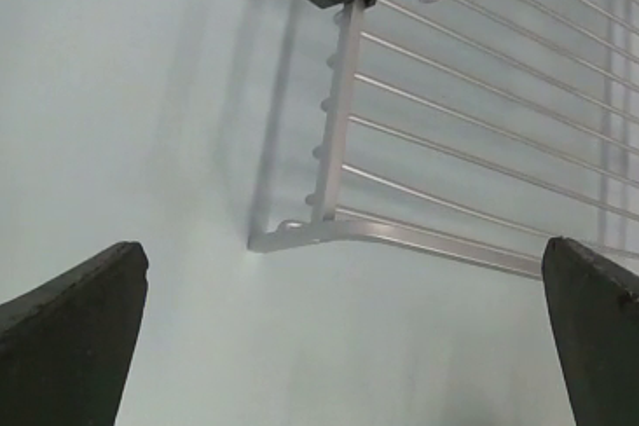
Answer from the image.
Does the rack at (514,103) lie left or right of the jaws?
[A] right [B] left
[A] right
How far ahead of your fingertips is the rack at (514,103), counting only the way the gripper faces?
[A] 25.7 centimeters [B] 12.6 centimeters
[A] 25.7 centimeters
